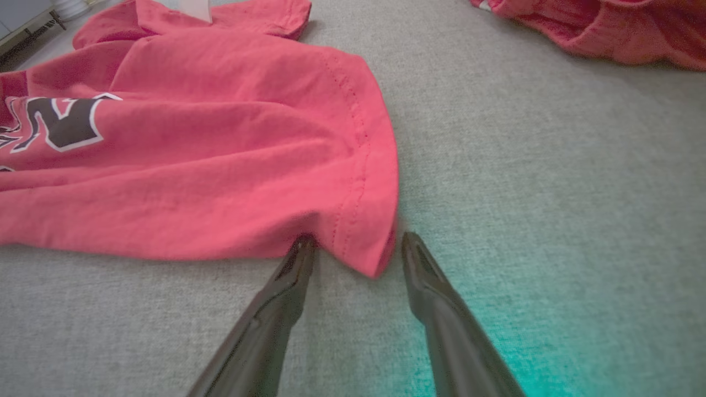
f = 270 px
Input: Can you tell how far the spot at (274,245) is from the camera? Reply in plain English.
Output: From the viewpoint of this photo, the spot at (274,245) is 10.6 centimetres away.
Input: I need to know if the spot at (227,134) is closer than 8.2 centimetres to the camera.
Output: No
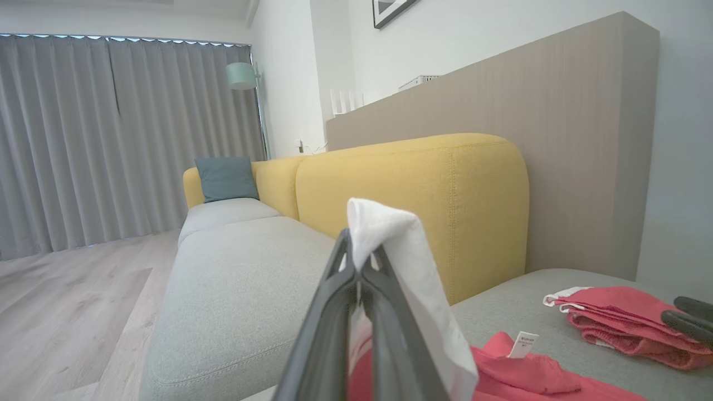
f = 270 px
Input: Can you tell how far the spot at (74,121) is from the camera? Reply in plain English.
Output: From the viewpoint of this photo, the spot at (74,121) is 259.4 centimetres away.
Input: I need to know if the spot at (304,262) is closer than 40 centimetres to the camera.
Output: No
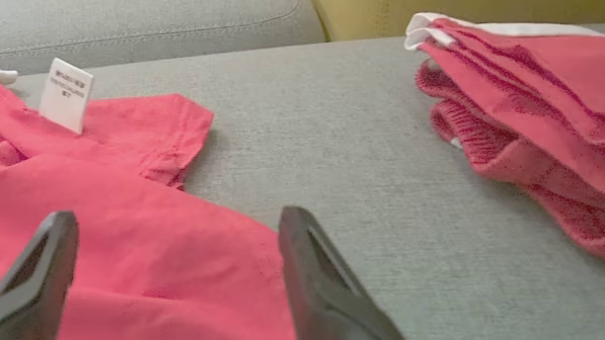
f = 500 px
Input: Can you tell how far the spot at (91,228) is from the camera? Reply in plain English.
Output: From the viewpoint of this photo, the spot at (91,228) is 18.7 centimetres away.
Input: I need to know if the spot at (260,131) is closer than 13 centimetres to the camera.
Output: No
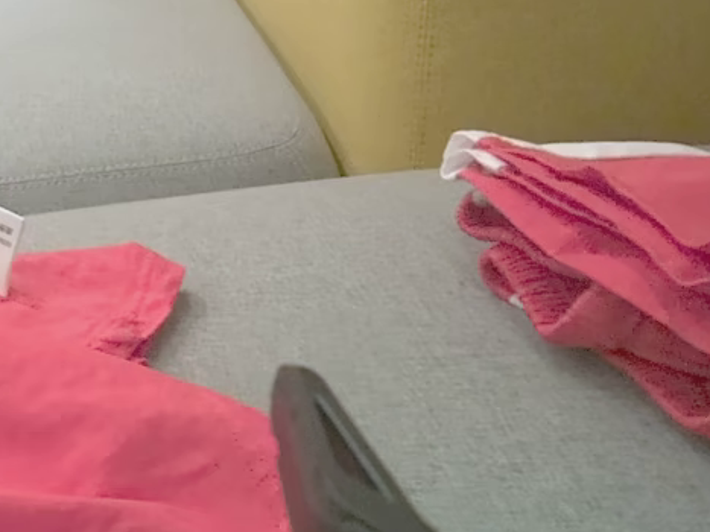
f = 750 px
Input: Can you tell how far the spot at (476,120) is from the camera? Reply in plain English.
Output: From the viewpoint of this photo, the spot at (476,120) is 57.6 centimetres away.
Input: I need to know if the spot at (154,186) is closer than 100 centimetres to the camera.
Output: Yes
